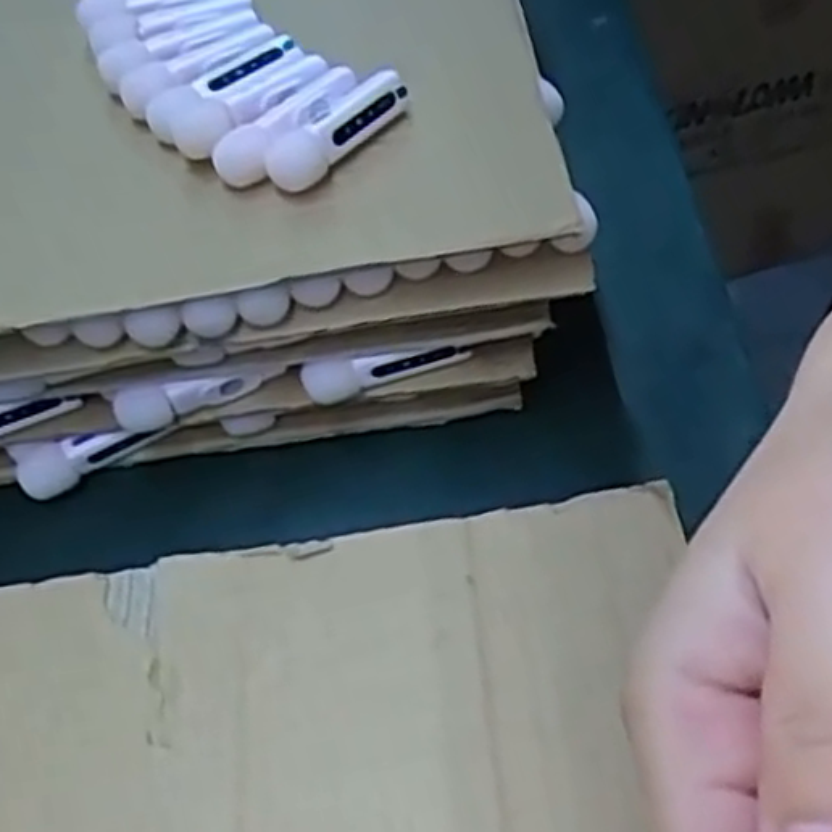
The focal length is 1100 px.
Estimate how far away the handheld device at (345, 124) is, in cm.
40.4
